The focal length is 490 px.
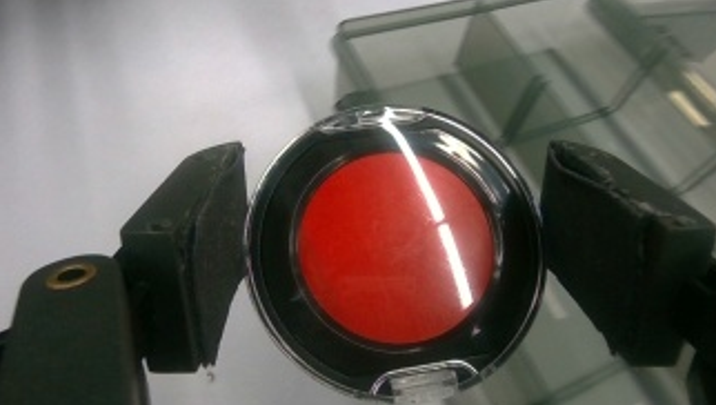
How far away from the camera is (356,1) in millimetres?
255

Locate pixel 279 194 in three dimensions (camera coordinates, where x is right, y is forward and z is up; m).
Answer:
(-0.015, 0.089, 0.001)

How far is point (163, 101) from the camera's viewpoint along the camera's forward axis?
0.678ft

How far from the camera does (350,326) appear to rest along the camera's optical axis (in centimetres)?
8.4

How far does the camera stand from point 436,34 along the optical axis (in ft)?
0.663

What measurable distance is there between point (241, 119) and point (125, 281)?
0.148m

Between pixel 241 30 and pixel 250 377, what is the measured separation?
0.534 feet

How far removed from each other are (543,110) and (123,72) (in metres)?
0.179

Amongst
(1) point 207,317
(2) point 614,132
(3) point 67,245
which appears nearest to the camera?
(1) point 207,317

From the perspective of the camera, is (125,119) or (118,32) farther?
(118,32)

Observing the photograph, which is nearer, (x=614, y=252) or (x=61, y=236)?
(x=614, y=252)

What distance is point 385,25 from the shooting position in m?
0.187

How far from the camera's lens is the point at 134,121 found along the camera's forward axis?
0.200 m

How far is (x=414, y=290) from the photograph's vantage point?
8.6 centimetres

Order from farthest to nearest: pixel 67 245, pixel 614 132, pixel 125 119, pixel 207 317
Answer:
pixel 614 132, pixel 125 119, pixel 67 245, pixel 207 317

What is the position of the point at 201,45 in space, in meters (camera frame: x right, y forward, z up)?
(-0.074, 0.226, 0.074)

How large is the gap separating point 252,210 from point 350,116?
26mm

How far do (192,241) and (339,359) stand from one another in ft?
0.107

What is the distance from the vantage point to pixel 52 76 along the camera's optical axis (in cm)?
20.8

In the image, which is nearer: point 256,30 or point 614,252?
point 614,252

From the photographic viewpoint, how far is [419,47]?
20.5 centimetres

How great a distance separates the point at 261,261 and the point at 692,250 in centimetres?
6.6

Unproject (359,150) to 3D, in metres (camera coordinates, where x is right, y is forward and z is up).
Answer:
(0.000, 0.092, 0.010)
